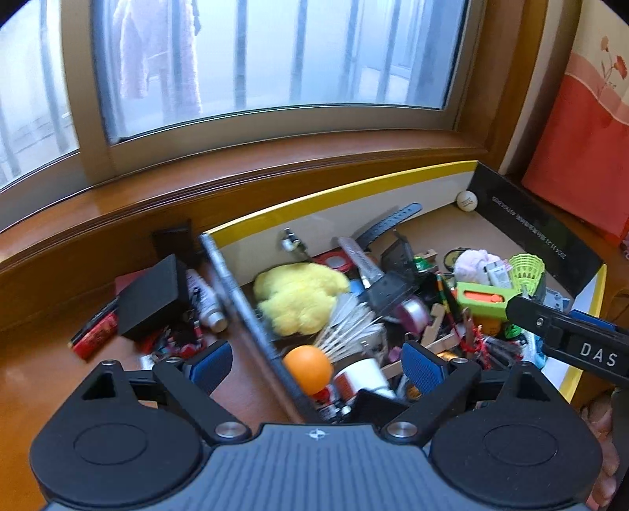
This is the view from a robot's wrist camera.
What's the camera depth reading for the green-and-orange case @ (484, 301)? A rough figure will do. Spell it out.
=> twenty-seven centimetres
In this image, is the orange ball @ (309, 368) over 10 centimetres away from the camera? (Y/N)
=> Y
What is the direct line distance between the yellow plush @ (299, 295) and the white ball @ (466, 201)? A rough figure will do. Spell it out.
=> forty centimetres
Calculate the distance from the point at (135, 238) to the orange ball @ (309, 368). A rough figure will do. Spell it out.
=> twenty-six centimetres
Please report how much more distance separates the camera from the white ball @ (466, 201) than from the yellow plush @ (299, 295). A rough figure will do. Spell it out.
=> twenty-two centimetres
